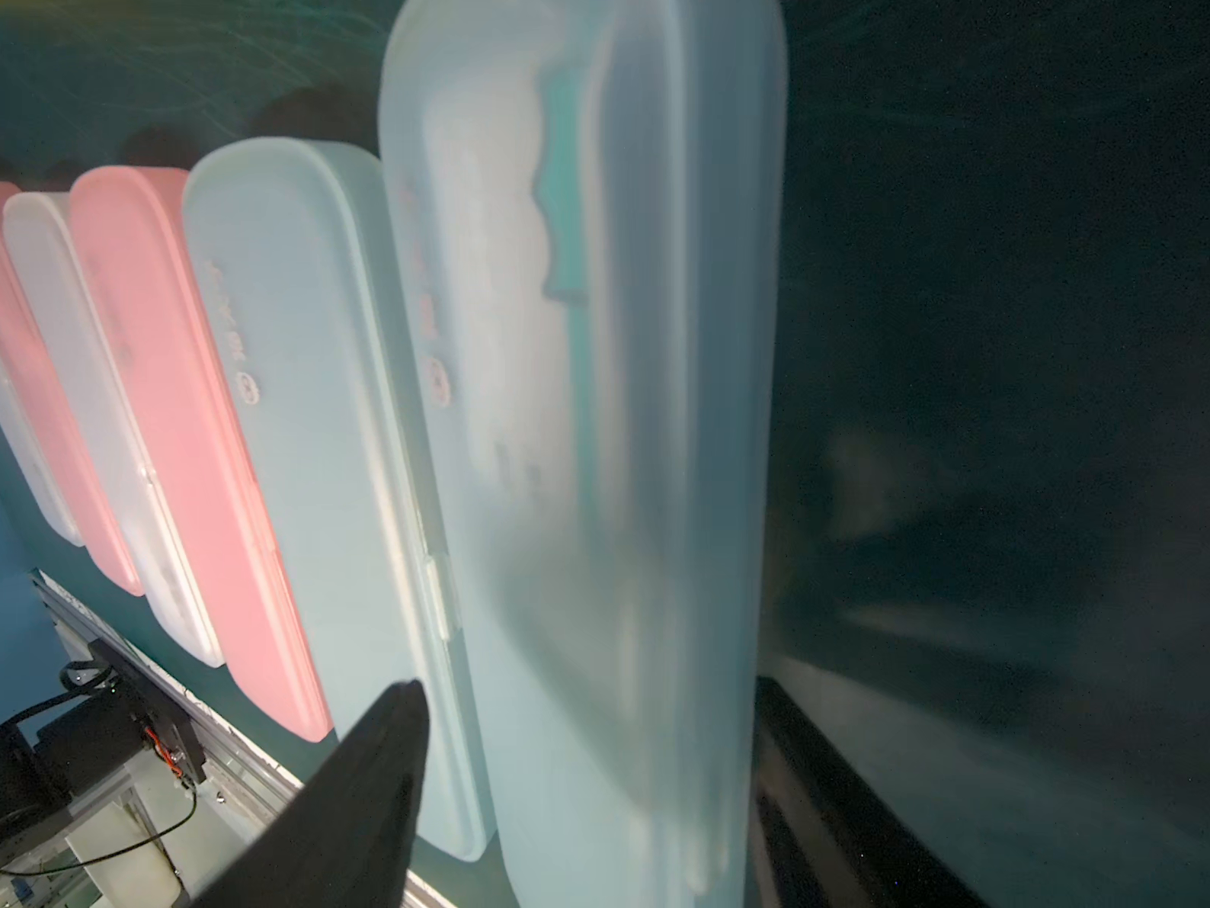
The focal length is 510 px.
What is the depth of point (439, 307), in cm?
9.0
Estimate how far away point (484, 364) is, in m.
0.09
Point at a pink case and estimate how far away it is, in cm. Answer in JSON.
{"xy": [126, 200], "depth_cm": 15.5}
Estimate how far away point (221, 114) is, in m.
0.14
